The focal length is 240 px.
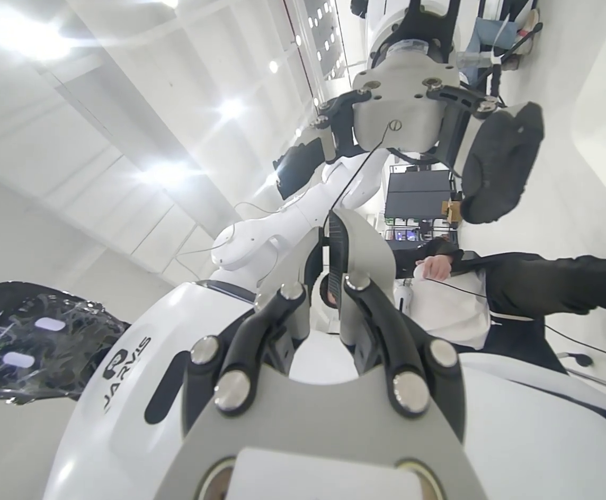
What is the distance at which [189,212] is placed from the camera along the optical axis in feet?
14.191

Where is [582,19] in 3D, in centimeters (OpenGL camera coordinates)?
(167.0, 137.3, -108.3)

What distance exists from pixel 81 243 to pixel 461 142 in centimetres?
432.6

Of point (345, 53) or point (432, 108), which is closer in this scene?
point (432, 108)

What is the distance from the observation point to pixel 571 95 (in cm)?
123.6

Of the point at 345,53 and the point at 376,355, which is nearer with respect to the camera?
the point at 376,355

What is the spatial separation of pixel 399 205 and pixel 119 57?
481.6 centimetres

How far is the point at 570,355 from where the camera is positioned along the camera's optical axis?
1.180 meters

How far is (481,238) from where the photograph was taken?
2838mm

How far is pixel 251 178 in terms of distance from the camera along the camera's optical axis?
190.93 inches

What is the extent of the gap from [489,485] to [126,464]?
1.143 feet

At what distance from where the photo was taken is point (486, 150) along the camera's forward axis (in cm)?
10.1

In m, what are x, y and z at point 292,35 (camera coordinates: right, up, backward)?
(-0.238, 4.933, -4.916)

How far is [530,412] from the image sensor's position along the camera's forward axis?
9.67 inches

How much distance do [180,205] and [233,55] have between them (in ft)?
9.312

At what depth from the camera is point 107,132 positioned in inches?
123.32

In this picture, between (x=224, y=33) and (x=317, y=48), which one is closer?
(x=224, y=33)

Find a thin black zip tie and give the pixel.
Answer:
[364,166]
